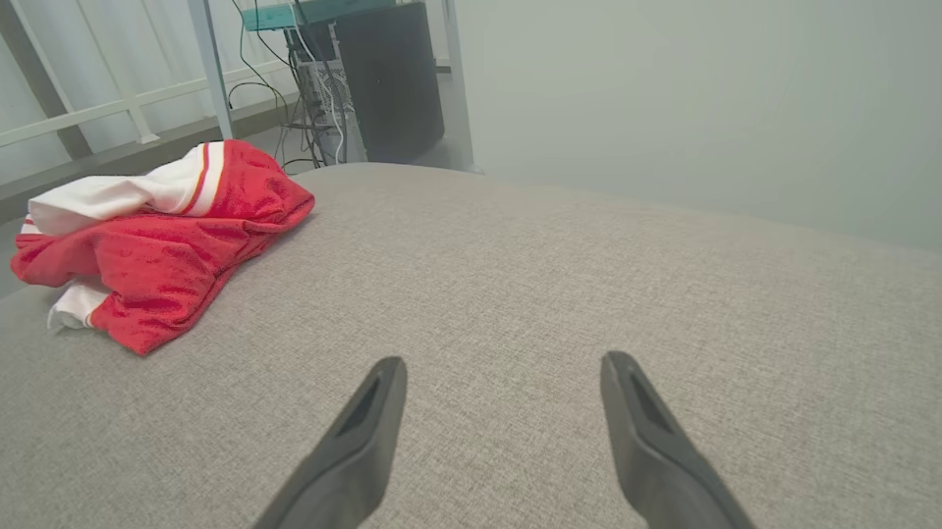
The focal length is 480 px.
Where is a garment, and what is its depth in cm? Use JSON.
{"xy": [145, 238], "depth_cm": 26.9}
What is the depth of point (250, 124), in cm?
181.6
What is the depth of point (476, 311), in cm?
25.4
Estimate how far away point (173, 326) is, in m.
0.265
